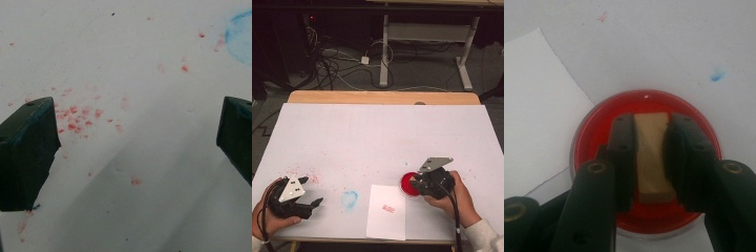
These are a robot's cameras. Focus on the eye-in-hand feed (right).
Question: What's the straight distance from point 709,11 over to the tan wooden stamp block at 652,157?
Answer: About 14.6 cm.

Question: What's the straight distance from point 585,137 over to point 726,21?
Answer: About 14.3 cm.

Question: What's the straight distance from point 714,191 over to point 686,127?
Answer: About 3.0 cm.

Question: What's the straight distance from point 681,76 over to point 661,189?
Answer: About 9.0 cm.

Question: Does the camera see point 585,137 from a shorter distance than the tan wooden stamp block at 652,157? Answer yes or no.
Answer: No

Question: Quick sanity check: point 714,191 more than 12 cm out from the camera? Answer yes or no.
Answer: No

